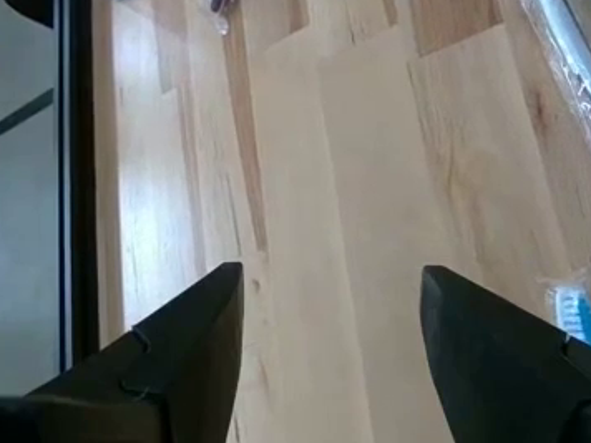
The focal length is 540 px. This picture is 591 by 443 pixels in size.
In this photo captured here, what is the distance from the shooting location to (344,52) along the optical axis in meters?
0.27

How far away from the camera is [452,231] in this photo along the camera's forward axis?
0.23 metres

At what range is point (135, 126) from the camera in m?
0.36

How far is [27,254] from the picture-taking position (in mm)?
2038

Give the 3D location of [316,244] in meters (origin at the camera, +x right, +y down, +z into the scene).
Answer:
(0.010, 0.011, 0.264)

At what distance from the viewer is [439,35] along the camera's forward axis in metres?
0.24

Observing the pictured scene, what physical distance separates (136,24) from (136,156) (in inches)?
3.94

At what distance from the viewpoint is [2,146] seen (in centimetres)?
228.2

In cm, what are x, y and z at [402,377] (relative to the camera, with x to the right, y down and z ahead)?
(4.5, 6.6, 22.9)

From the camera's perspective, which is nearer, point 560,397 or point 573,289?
point 560,397

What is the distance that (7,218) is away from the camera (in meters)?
2.17

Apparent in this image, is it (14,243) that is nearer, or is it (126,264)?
(126,264)

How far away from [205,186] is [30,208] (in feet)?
6.61

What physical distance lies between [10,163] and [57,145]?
2.12 meters

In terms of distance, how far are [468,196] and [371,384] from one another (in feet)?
0.30

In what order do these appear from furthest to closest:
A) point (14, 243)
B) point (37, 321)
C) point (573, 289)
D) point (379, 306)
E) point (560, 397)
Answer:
1. point (14, 243)
2. point (37, 321)
3. point (379, 306)
4. point (573, 289)
5. point (560, 397)

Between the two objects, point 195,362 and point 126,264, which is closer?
point 195,362

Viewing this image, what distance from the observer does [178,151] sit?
33.1 centimetres

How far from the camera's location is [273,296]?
274mm

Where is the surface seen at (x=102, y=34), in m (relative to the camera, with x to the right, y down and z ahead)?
(-0.146, -0.142, 0.399)

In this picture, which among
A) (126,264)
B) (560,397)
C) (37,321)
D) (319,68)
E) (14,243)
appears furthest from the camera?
(14,243)

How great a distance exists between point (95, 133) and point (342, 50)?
0.20 metres
